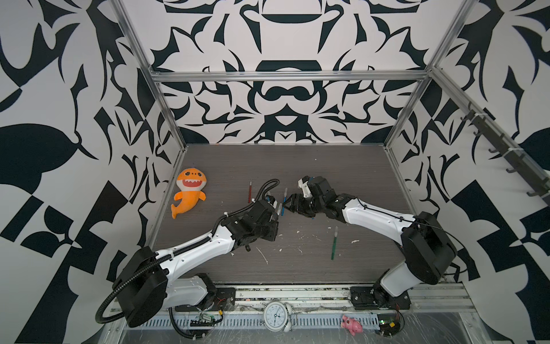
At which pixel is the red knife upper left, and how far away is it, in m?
(249, 193), 1.024 m
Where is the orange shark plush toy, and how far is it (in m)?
(190, 182), 0.971 m
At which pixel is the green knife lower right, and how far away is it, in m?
(335, 238), 0.888 m
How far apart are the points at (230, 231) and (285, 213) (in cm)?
44.0
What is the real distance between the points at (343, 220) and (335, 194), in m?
0.10
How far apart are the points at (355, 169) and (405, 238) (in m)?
0.70
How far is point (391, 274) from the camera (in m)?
0.61
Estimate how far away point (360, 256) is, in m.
0.85
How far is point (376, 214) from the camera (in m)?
0.55
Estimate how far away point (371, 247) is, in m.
0.87
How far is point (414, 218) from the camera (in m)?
0.49
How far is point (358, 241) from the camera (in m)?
0.89
